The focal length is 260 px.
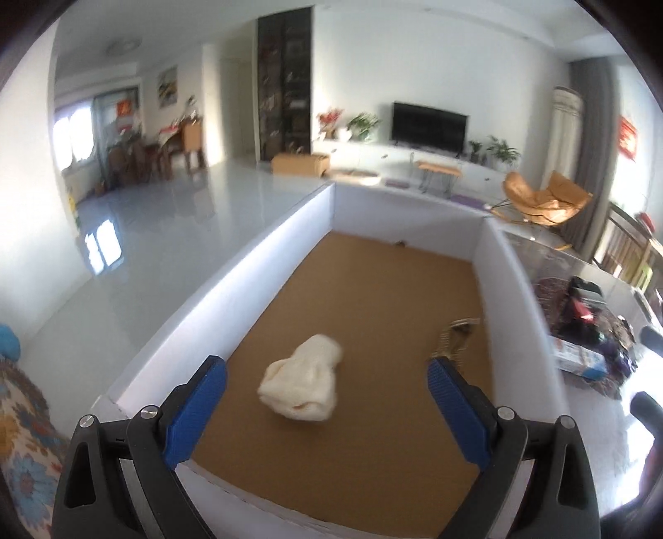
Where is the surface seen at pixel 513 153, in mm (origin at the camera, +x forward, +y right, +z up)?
(2069, 2162, 1596)

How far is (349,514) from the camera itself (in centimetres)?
14.9

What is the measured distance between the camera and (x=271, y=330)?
1.022 ft

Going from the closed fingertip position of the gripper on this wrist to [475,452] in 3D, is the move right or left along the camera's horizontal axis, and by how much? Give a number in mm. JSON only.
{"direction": "right", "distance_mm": 49}

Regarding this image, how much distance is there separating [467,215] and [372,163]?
2.782 meters

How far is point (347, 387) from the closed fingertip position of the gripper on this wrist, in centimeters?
13.0

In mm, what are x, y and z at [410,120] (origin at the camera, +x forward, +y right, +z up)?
(2397, 996, 1987)

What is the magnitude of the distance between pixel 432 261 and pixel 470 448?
39.7cm

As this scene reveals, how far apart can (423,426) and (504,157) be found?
3.243 m

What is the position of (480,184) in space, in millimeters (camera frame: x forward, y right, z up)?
(2344, 1743, 1209)

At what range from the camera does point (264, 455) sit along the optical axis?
192 millimetres

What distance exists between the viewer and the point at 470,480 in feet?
0.504

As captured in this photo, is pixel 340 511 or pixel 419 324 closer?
pixel 340 511

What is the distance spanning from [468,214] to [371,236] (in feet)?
0.617

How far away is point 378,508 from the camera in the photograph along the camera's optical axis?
0.150m

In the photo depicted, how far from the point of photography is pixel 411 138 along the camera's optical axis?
251.9 centimetres

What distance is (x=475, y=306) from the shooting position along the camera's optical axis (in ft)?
1.075

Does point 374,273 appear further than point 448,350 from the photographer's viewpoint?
Yes

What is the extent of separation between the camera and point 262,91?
2937mm

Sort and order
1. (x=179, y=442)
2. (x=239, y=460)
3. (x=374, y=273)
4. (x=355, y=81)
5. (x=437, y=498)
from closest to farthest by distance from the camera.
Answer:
(x=179, y=442)
(x=437, y=498)
(x=239, y=460)
(x=374, y=273)
(x=355, y=81)

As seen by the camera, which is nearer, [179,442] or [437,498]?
[179,442]

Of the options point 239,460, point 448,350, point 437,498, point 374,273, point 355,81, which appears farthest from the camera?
point 355,81

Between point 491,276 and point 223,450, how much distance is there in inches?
15.81

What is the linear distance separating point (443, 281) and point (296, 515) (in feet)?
1.183

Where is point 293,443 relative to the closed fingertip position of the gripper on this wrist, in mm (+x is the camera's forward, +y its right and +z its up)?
(71, -27, -98)

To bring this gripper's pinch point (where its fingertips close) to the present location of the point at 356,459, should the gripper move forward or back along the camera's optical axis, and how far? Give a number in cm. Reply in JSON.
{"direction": "forward", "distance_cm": 5.7}

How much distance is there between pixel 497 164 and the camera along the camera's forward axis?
224.8 centimetres
